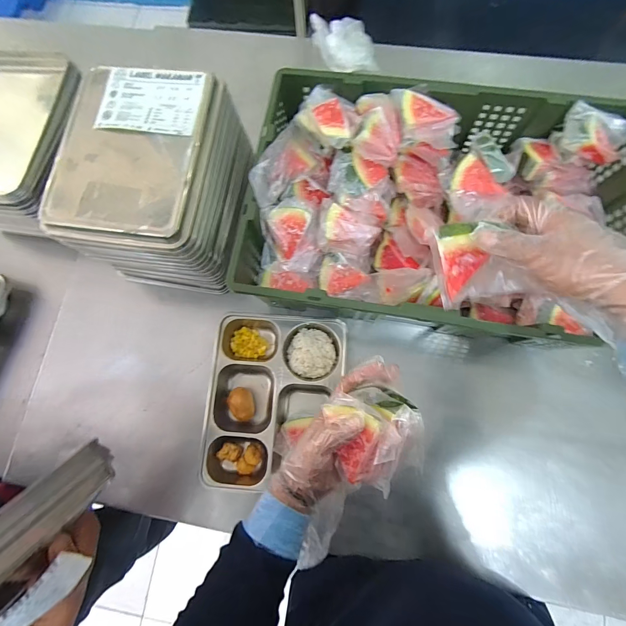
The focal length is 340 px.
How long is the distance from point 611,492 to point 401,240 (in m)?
0.521

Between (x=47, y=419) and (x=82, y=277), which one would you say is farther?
(x=82, y=277)

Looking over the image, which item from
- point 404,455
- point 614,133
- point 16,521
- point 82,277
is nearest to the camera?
point 16,521

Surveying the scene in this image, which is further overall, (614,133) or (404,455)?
(614,133)

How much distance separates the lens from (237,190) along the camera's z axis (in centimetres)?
59.4

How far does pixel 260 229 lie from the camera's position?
0.525 m

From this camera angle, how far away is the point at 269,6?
177.1 cm

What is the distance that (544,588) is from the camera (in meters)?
0.518

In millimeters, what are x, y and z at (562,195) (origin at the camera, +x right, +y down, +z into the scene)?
(408, -192, 561)

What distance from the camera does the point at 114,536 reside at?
725 millimetres

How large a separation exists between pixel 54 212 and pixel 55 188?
46mm

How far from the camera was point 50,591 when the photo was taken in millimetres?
326

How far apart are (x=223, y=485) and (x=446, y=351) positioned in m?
0.430

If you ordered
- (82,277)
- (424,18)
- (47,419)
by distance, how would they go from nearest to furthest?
(47,419) → (82,277) → (424,18)

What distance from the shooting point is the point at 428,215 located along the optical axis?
0.539 metres

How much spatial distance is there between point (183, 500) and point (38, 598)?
1.012 feet

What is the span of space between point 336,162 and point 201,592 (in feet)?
1.894

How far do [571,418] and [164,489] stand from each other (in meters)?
0.700

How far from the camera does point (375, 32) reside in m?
1.794

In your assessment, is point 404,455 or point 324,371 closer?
point 404,455

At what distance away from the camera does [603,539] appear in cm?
53.7

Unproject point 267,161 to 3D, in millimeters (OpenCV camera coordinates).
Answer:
(-64, -215, 486)

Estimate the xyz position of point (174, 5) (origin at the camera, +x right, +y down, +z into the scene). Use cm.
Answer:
(-74.4, -165.3, 184.2)
